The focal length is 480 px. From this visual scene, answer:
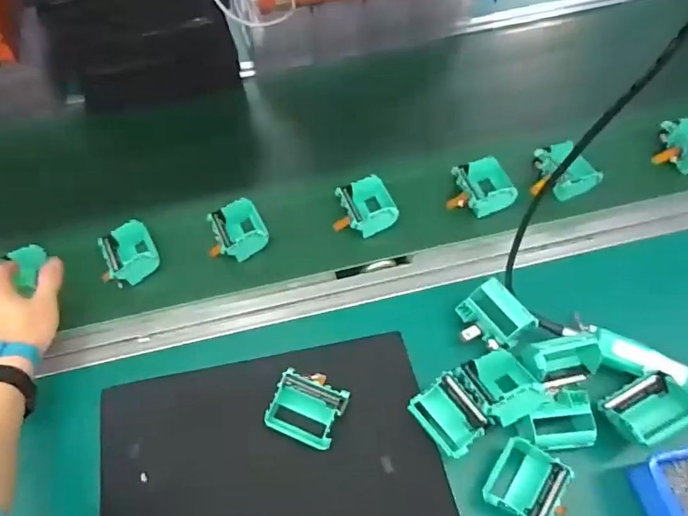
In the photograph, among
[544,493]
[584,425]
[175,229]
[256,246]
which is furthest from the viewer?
[175,229]

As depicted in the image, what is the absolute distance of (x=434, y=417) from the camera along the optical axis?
1.686 feet

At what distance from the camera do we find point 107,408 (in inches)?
19.33

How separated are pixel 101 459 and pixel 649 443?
53.9 centimetres

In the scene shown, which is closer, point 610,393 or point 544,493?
point 544,493

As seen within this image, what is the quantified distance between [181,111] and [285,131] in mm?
170

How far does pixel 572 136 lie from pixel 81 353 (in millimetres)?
1032

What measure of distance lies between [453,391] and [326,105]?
506 mm

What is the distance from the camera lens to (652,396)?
1.682ft

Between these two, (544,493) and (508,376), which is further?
(508,376)

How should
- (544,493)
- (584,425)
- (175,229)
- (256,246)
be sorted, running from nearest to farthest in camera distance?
1. (544,493)
2. (584,425)
3. (256,246)
4. (175,229)

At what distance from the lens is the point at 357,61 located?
783mm

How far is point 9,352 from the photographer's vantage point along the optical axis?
17.43 inches

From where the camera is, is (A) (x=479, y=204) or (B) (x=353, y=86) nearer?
(A) (x=479, y=204)

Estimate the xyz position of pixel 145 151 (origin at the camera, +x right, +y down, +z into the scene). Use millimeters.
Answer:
(-306, -162, 726)

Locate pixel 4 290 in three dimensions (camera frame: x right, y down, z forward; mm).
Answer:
(-377, 36, 494)

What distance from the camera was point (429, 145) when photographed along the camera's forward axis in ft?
2.674

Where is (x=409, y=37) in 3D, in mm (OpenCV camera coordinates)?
(107, -381, 909)

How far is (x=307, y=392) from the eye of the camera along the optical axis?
0.488 meters

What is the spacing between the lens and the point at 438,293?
58.5 cm

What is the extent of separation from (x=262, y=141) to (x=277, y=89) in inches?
3.42

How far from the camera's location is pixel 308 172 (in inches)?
32.48

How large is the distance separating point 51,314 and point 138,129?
334 millimetres
